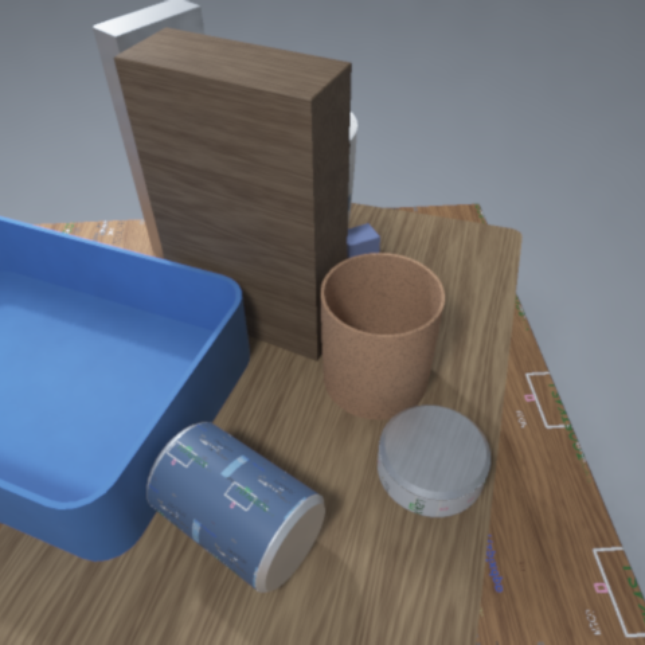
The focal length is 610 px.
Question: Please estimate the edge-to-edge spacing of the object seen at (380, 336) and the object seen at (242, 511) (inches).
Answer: 3.8 inches

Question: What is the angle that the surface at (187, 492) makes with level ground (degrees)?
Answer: 39 degrees

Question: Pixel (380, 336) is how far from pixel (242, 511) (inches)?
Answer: 6.2 inches

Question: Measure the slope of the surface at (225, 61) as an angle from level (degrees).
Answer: 0 degrees

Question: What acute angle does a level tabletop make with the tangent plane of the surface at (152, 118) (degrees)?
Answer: 90 degrees

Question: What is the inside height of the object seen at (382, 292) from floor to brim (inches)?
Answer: 4.1 inches

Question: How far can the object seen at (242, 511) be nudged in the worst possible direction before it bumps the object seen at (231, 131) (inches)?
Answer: 5.0 inches

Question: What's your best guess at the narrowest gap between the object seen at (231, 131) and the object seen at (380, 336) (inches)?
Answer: 0.3 inches

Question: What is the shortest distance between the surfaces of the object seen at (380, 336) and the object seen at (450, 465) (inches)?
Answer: 0.5 inches

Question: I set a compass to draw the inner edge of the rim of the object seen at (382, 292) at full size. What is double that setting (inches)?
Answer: 3.7 inches

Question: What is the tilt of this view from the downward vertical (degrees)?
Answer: 44 degrees

